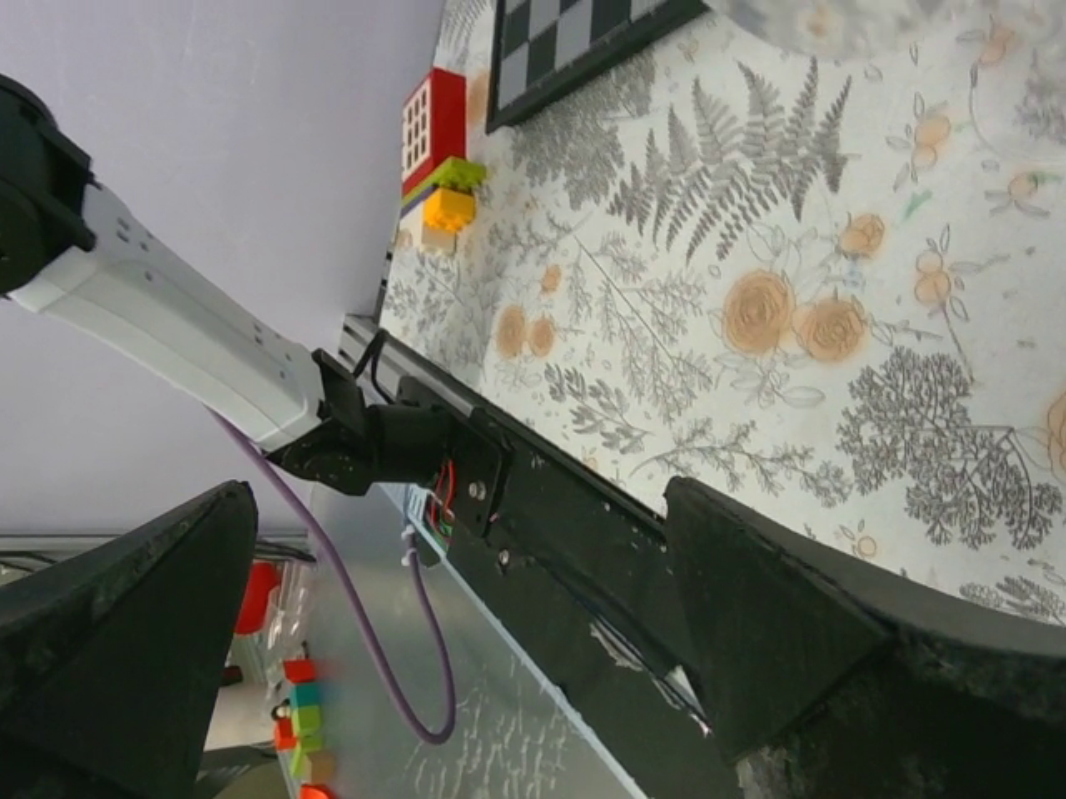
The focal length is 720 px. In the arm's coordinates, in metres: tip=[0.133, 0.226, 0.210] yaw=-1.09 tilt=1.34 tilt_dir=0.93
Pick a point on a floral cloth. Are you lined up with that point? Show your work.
Floral cloth: at (811, 307)
Going straight down, the gripper lands at: (989, 513)
Error right in the image: about -0.058 m
Error up in the image: about 0.091 m
Image right, in the arm's axes = (cos(yaw), sin(yaw)) = (cos(-1.09), sin(-1.09)) = (0.462, -0.887)
Image up, in the arm's axes = (-sin(yaw), cos(yaw)) = (0.887, 0.462)
Move = error right * image right + error up * image up = -0.058 * (0.462, -0.887) + 0.091 * (0.887, 0.462) = (0.054, 0.093) m
Target = tip + move = (0.133, 0.226) + (0.054, 0.093) = (0.187, 0.319) m
Length of the move = sqrt(0.054^2 + 0.093^2) = 0.108 m
Lined up (within 0.02 m)? 0.108 >= 0.02, so no
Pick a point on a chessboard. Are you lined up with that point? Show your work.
Chessboard: at (562, 42)
Going straight down, the gripper lands at: (989, 513)
Error right in the image: about -0.198 m
Error up in the image: about 0.310 m
Image right, in the arm's axes = (cos(yaw), sin(yaw)) = (cos(-1.09), sin(-1.09)) = (0.462, -0.887)
Image up, in the arm's axes = (-sin(yaw), cos(yaw)) = (0.887, 0.462)
Move = error right * image right + error up * image up = -0.198 * (0.462, -0.887) + 0.310 * (0.887, 0.462) = (0.183, 0.319) m
Target = tip + move = (0.133, 0.226) + (0.183, 0.319) = (0.316, 0.545) m
Length of the move = sqrt(0.183^2 + 0.319^2) = 0.368 m
Lined up (within 0.02 m)? 0.368 >= 0.02, so no
